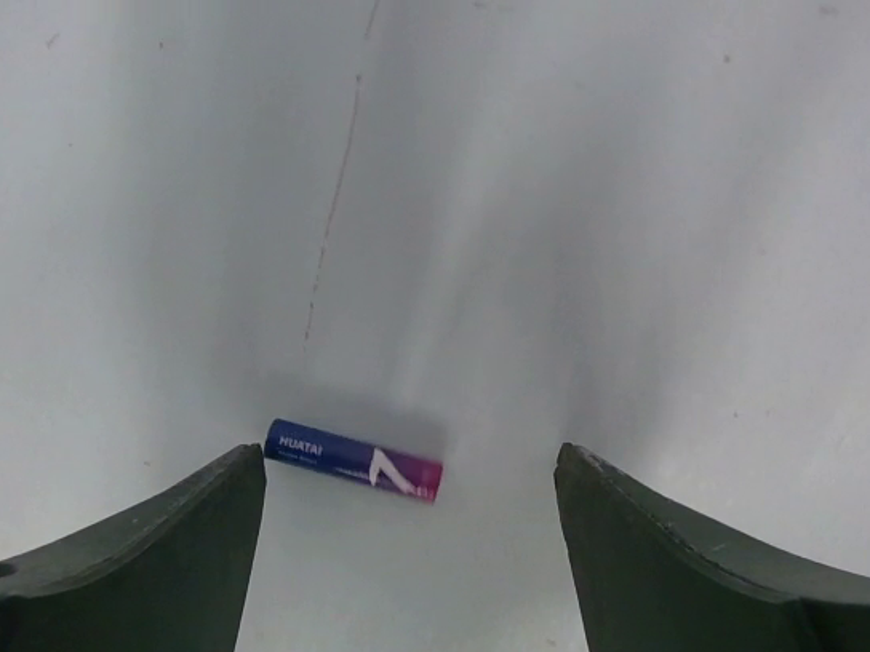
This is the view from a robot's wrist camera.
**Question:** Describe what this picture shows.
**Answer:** A small blue and magenta battery marked HUATAI lies on a scuffed, pale grey surface, with two dark gripper fingers at the bottom of the view.

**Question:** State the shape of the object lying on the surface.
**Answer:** A slim cylinder

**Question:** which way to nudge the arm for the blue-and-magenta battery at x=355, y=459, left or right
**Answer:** left

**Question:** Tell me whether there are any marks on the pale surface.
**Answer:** Yes, it has a thin line and some small specks on it.

